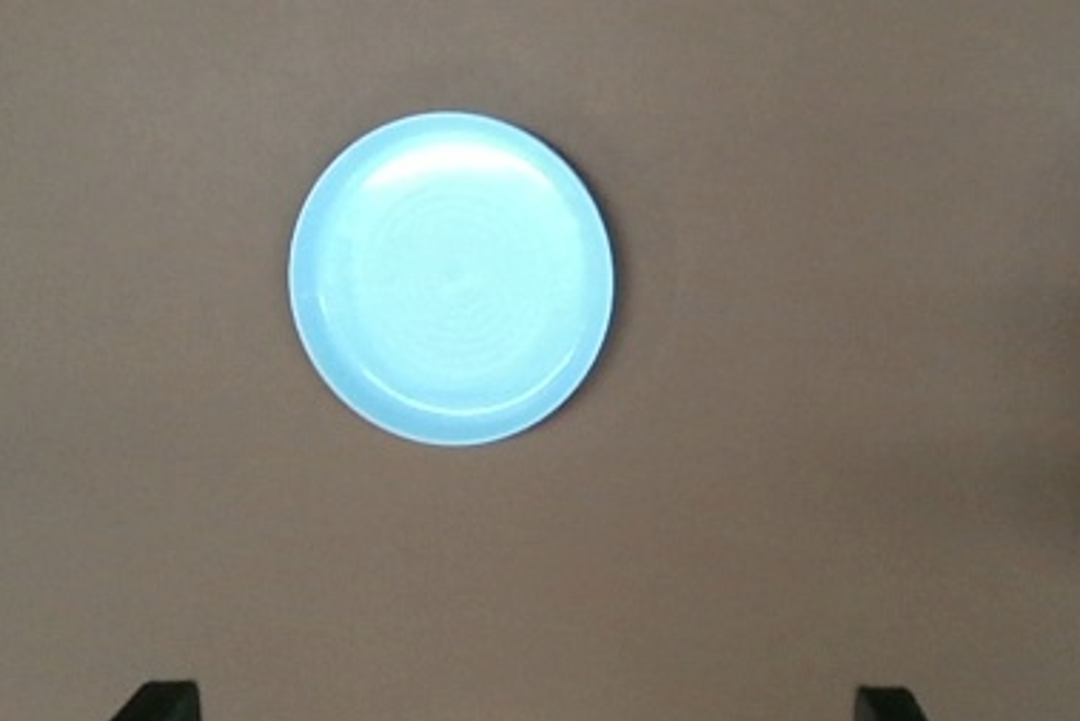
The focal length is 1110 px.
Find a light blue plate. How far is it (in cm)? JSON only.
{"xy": [451, 255], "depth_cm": 62.8}
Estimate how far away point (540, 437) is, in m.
0.638
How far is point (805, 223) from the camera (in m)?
0.604
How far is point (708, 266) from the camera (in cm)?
61.4
